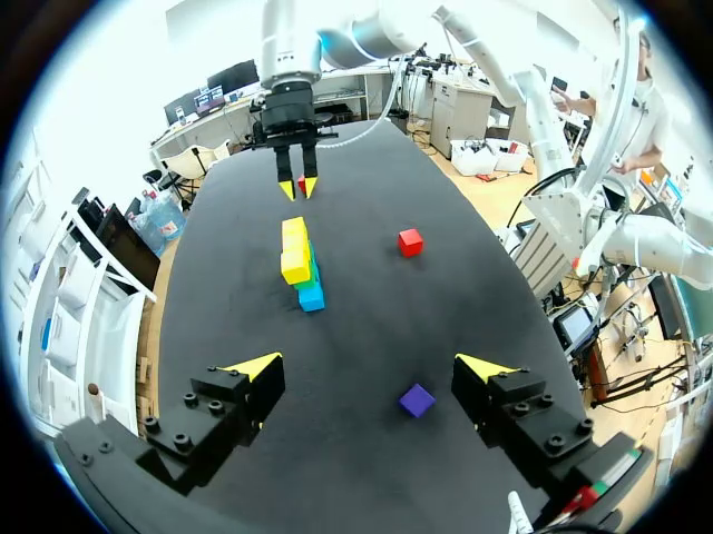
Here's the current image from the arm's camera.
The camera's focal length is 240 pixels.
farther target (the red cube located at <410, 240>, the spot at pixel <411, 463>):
red cube located at <410, 240>
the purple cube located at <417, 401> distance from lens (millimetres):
234
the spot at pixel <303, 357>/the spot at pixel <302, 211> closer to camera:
spot at pixel <303, 357>
